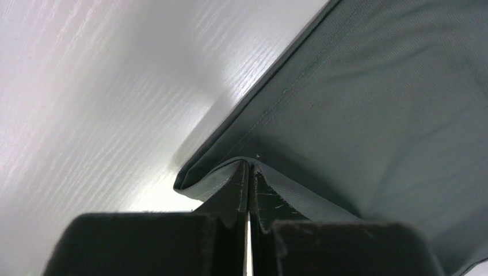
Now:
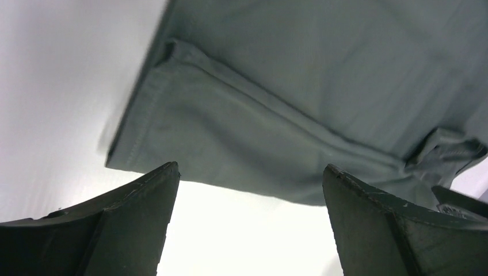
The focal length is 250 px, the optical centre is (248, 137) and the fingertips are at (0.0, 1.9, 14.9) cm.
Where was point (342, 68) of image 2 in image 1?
[420, 142]
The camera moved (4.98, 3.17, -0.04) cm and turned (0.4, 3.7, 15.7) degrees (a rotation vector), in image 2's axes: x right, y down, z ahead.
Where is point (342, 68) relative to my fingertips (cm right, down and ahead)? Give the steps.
Same point in image 1: (420, 142)
Lens distortion: small
Without the rotation = (420, 142) rotated by (-0.4, -3.7, -15.7) degrees = (393, 101)
Shift in x = 393 − 342 = 51 px
Pixels from centre = 393 − 248 = 145 px
Depth = (focal length × move right − pixels from centre × move ahead) / shift = (250 × 4.98 − 145 × (-0.04)) / 51 = (1245 − (-5.8)) / 51 = 1250.8 / 51 = 24.5 cm
Right of the camera ≈ 9.3 cm
Down from the camera ≈ -6.9 cm
From the fingertips = (right, down, depth) − fingertips = (9.3, -6.9, 24.5) − (0.0, 1.9, 14.9) = (9.3, -8.8, 9.6) cm
Would closing now pinch that exact spot? no
